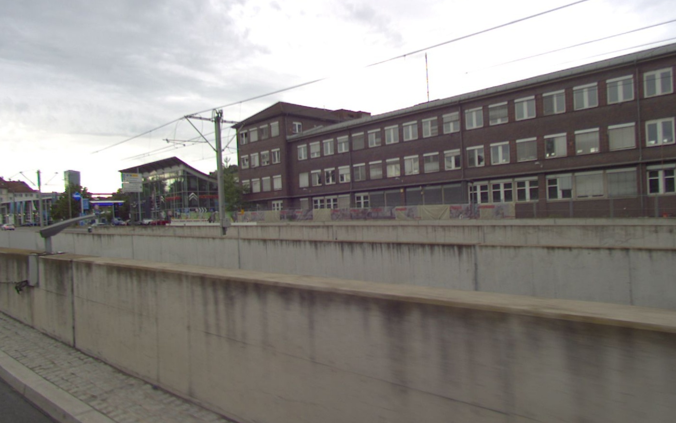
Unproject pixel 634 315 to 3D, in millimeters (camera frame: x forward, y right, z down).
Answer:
(9816, 6053, 2066)

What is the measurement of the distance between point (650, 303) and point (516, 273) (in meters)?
2.75

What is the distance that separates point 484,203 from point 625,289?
1571 inches

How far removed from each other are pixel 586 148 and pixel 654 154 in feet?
16.8

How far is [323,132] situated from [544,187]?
30.2m

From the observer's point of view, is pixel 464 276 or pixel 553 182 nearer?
pixel 464 276

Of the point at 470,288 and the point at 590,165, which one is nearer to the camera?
the point at 470,288

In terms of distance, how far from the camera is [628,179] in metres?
39.7

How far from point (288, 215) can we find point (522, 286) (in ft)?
177

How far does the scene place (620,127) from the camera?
40.0 meters

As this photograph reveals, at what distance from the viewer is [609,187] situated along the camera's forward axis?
4068cm

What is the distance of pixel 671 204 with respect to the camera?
37.6m

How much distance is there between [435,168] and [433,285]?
4099cm

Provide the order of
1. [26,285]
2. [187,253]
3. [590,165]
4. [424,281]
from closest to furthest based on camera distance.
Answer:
1. [26,285]
2. [424,281]
3. [187,253]
4. [590,165]

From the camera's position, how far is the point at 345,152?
62.2m

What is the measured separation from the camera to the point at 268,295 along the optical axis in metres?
17.9

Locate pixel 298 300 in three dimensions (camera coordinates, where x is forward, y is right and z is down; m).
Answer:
(16.61, -1.35, 2.98)

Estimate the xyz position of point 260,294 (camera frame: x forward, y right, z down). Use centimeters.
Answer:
(1832, -295, 309)

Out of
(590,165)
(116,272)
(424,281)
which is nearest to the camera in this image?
(424,281)

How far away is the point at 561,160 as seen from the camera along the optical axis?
142 ft

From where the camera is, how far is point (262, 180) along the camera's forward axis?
72.9 m

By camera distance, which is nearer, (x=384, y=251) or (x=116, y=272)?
(x=384, y=251)

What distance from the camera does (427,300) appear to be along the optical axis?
13121mm
